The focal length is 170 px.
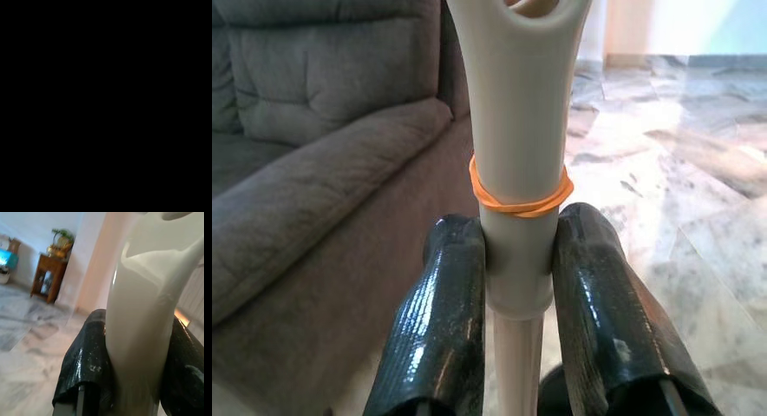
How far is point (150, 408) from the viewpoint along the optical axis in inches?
2.57

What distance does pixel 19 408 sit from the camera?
3.075 feet

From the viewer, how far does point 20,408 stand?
36.98 inches

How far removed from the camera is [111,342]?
0.06m
